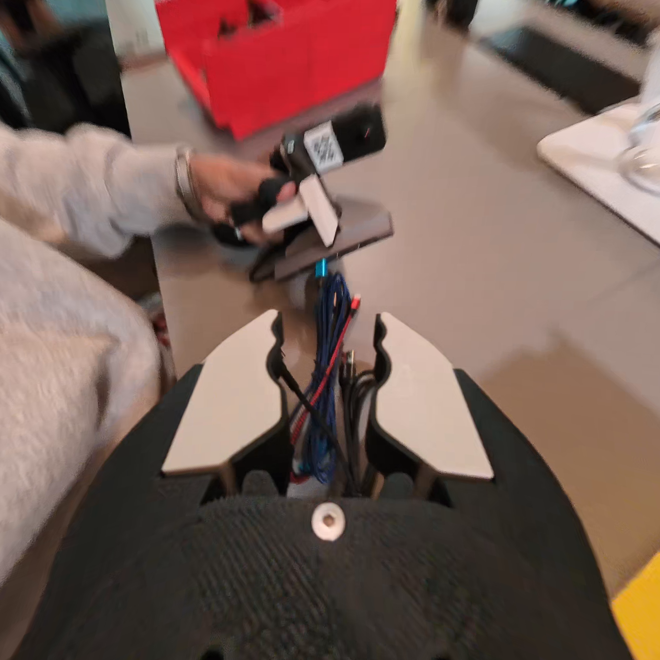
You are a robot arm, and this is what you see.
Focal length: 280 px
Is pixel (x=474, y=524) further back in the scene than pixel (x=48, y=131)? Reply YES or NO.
NO
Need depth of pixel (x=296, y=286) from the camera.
292 mm
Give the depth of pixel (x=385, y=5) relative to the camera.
363 mm
